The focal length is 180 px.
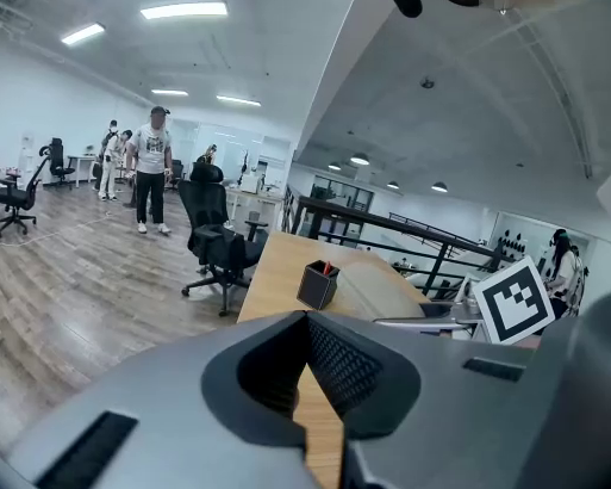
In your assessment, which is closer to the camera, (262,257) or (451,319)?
(451,319)

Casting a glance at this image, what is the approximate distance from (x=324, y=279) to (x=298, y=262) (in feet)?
1.094

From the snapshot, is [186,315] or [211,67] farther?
[211,67]

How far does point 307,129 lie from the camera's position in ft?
9.658

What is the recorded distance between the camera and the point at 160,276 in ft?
4.746

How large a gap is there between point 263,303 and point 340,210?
1003 millimetres

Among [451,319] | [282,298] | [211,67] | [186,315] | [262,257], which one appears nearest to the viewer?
[451,319]

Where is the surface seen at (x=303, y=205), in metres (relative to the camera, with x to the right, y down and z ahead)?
(-0.018, -0.282, 1.279)

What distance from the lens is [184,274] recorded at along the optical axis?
160.6 centimetres

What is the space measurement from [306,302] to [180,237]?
2507 mm

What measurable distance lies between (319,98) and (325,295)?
7.113 ft

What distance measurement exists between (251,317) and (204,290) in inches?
53.85

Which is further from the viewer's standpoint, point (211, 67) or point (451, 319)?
point (211, 67)

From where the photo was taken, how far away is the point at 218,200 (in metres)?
1.595

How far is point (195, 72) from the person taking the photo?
296.3 centimetres

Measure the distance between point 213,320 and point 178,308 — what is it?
306 mm

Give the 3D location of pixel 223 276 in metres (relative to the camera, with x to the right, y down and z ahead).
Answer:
(-0.692, 0.278, 1.451)

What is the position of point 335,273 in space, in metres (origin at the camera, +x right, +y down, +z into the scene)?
(0.088, 0.088, 0.530)

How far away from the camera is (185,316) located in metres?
1.178

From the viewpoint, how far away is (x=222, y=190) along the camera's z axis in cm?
164.0

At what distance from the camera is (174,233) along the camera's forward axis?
2349mm

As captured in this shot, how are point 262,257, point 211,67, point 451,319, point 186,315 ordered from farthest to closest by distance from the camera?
point 211,67 → point 186,315 → point 262,257 → point 451,319

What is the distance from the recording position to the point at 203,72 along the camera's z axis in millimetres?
3003
